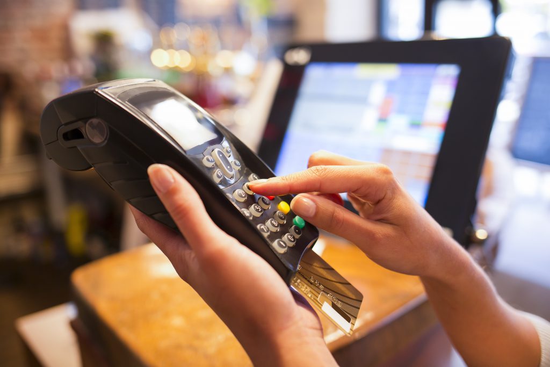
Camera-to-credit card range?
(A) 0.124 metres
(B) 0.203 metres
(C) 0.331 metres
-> (C)
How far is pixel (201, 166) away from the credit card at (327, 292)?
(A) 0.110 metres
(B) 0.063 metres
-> (A)
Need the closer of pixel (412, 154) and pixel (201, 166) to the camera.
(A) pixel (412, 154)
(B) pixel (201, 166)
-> (B)
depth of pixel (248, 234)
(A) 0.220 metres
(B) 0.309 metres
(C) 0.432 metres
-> (B)
